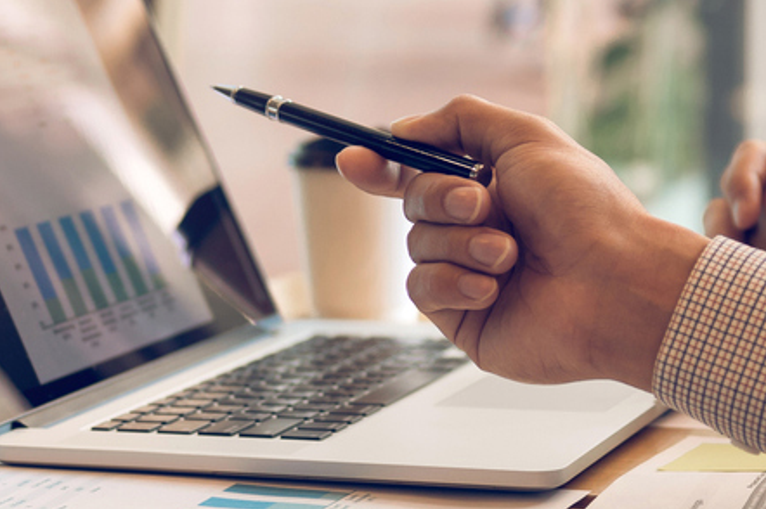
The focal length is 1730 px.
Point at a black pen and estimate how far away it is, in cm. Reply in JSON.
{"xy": [356, 135], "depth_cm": 74.5}
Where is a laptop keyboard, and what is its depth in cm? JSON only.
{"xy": [300, 388], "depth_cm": 82.8}
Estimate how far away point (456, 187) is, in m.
0.71
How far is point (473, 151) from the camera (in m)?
0.75
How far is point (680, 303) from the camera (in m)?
0.64
